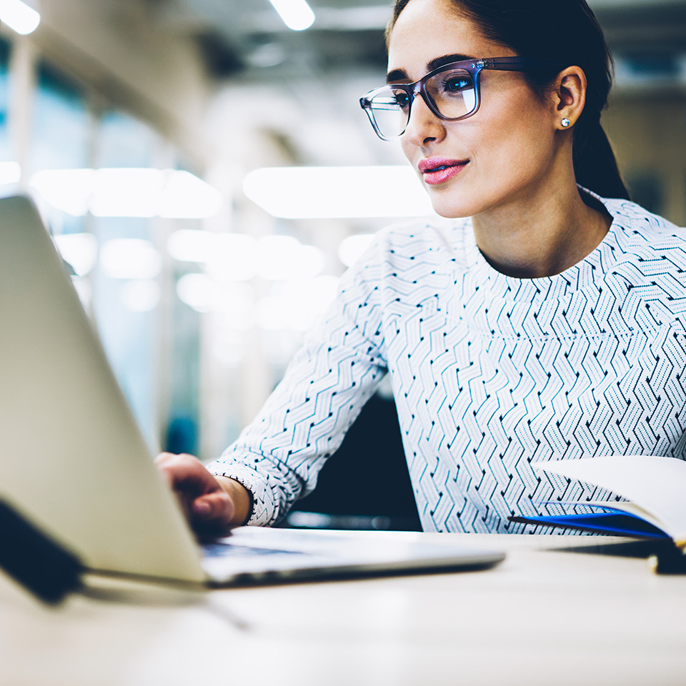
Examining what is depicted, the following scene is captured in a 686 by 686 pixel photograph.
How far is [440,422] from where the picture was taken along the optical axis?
1086 millimetres

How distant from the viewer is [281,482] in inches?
39.6

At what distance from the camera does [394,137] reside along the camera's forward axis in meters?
1.20

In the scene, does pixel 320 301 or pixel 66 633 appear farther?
pixel 320 301

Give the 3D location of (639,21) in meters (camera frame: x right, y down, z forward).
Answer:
(2.16, -2.35, 5.29)

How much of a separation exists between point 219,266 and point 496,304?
6724mm

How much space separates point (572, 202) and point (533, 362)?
31 centimetres

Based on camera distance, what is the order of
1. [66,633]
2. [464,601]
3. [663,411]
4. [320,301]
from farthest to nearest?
[320,301] > [663,411] > [464,601] > [66,633]

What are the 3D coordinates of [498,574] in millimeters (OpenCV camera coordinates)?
(121, 181, 566)

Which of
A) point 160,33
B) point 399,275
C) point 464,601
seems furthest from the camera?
point 160,33

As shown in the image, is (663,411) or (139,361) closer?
(663,411)

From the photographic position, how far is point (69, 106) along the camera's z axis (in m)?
4.64

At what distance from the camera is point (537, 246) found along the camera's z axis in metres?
1.16

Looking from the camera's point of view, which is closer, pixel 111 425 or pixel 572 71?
pixel 111 425

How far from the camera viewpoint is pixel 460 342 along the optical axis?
43.8 inches

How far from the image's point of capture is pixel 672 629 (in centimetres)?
41

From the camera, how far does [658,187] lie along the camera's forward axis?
773 cm

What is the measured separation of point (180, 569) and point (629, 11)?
576 cm

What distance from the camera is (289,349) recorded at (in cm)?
1131

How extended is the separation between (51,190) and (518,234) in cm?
388

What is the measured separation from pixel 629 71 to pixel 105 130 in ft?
13.9

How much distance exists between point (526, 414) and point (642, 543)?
0.31 metres

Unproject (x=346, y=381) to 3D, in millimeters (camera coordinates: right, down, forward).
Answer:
(5, 63, 1188)
